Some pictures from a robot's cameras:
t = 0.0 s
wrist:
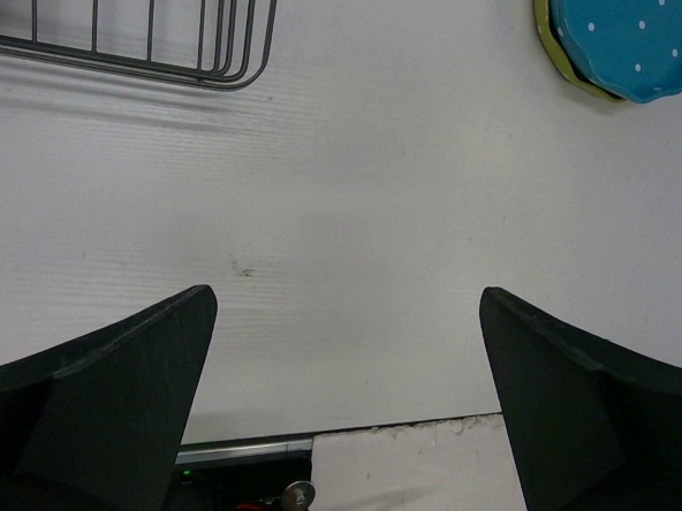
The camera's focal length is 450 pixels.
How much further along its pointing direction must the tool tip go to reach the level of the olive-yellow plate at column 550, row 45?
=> Roughly 11.4 inches ahead of the tips.
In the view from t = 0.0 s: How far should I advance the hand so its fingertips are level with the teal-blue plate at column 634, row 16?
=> About 12.6 inches along the axis.
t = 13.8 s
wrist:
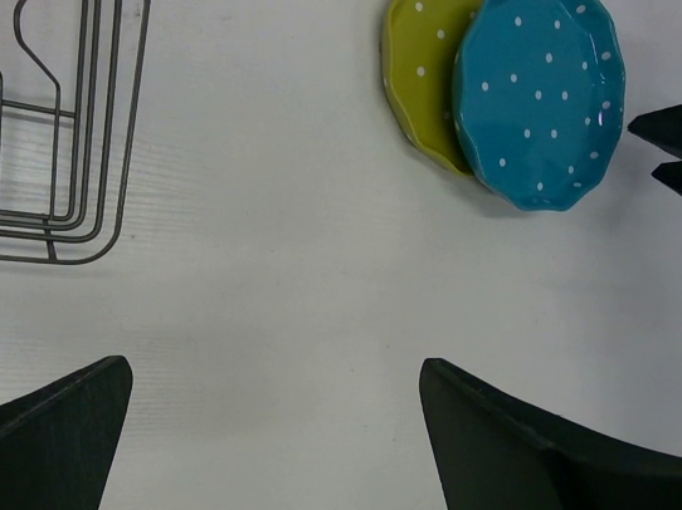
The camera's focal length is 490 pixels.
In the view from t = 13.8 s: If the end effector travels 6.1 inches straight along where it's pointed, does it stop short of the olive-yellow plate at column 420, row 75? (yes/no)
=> Yes
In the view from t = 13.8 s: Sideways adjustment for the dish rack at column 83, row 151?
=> Around 5.1 inches left.
